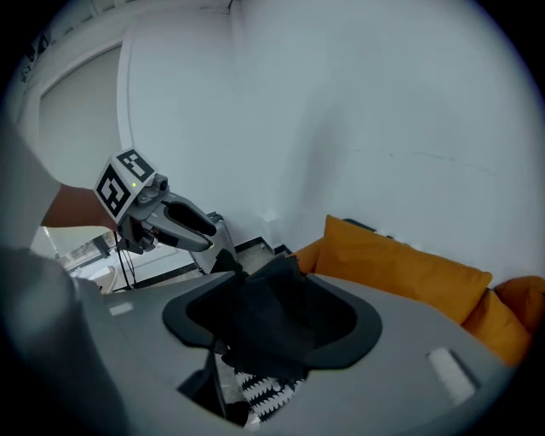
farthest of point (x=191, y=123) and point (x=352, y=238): Point (x=191, y=123).
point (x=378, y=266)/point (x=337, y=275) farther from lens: Point (x=337, y=275).
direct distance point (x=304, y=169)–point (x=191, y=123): 934 millimetres.
